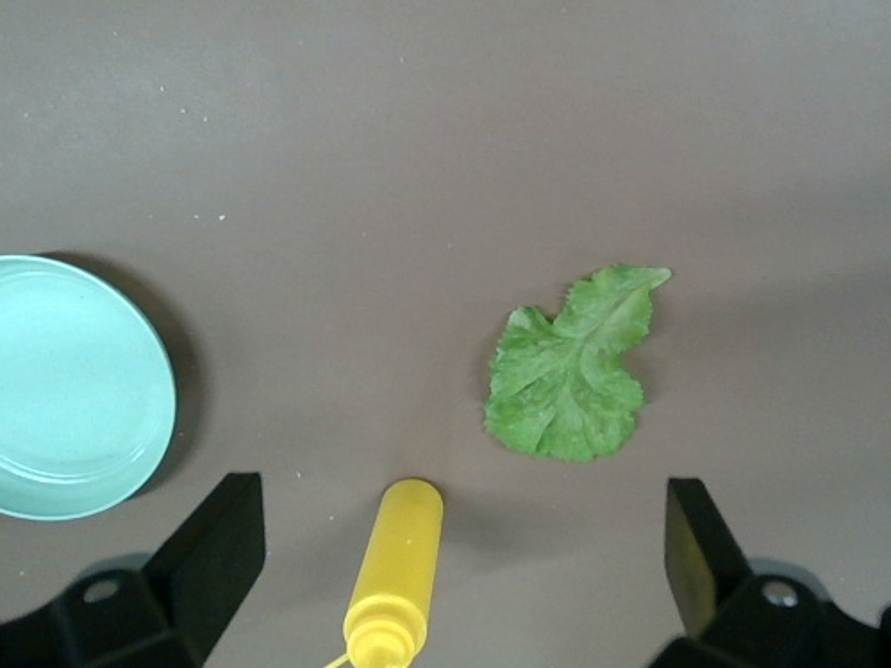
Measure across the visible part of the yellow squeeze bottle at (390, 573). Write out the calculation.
True size: about 4.4 cm
Opposite edges: (362, 569), (432, 579)
Apparent size = sqrt((432 - 362)^2 + (579 - 569)^2) = 71 px
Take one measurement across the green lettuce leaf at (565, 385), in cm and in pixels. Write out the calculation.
True size: about 13.7 cm
Opposite edges: (551, 455), (588, 279)
Apparent size = sqrt((588 - 551)^2 + (455 - 279)^2) = 180 px
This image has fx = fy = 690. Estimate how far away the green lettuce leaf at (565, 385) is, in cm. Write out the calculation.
Distance from the camera = focal length * true size / apparent size = 690 * 13.7 / 180 = 52.5 cm
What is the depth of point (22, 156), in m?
0.479
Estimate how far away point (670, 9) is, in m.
0.463
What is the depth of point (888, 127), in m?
0.478
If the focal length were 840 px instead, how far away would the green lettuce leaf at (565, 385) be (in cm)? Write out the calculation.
Distance from the camera = focal length * true size / apparent size = 840 * 13.7 / 180 = 63.9 cm
